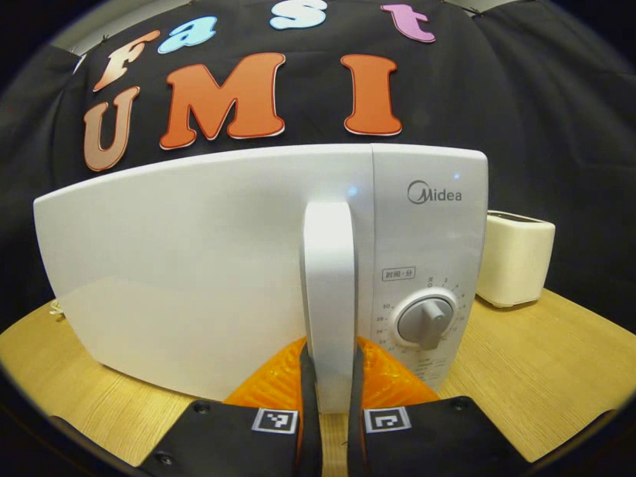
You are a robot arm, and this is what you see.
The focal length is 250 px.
Looking at this photo, what's the depth of the white microwave located at (194, 262), in inches? No need to be exact. Reply in plain English.
=> 5 inches from the camera.
Say how far the vertical door handle located at (328, 278) is from the white microwave located at (194, 262). (in inches) No need to be exact. Reply in plain English.
=> It's about 3 inches.
What distance separates the point at (400, 212) from the camera, in inches? No need to be exact. Reply in plain English.
=> 5 inches.
